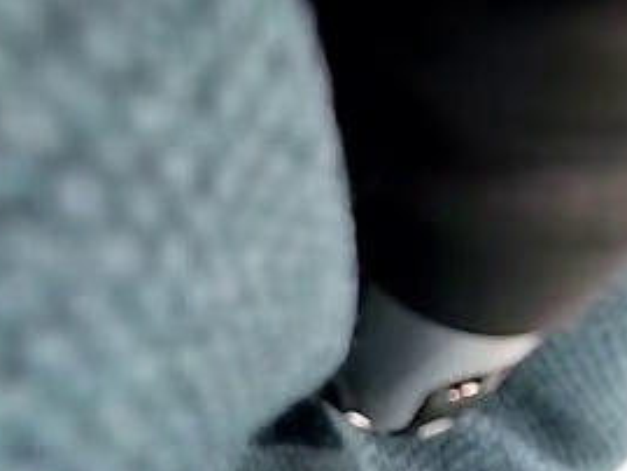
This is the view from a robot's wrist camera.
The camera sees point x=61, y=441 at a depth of 2.3 inches.
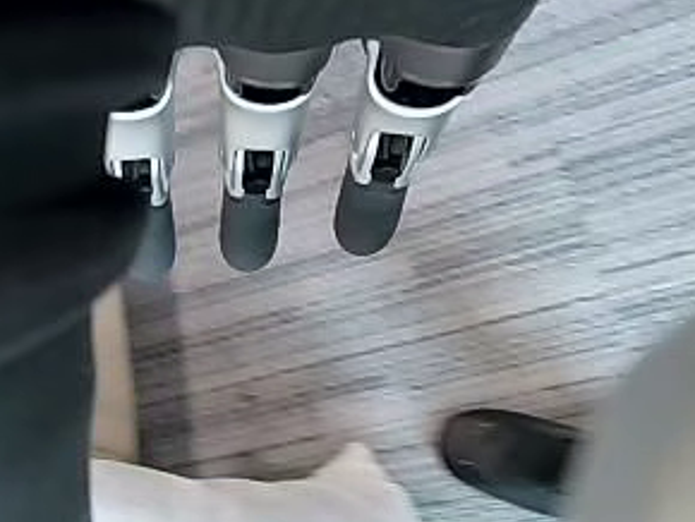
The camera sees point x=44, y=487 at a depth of 2.3 inches.
